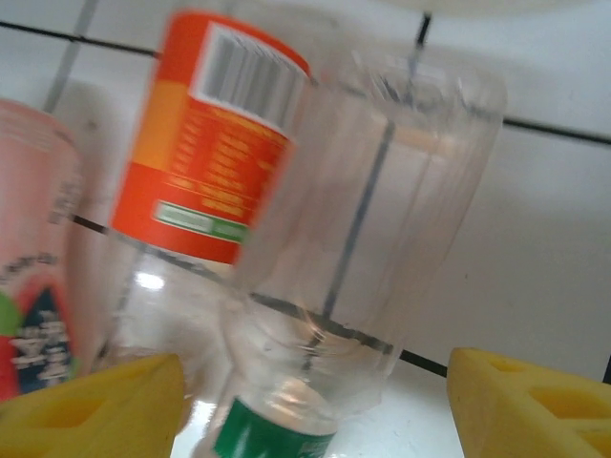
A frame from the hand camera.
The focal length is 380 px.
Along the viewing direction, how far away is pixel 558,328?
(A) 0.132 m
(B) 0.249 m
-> A
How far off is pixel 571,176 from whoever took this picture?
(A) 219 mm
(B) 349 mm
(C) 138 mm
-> C
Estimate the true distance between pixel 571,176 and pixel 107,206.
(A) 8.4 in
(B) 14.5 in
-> A
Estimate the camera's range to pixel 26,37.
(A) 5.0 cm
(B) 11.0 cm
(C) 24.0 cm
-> C
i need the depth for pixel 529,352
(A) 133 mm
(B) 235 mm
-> A
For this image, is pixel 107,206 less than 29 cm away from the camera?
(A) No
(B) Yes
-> B
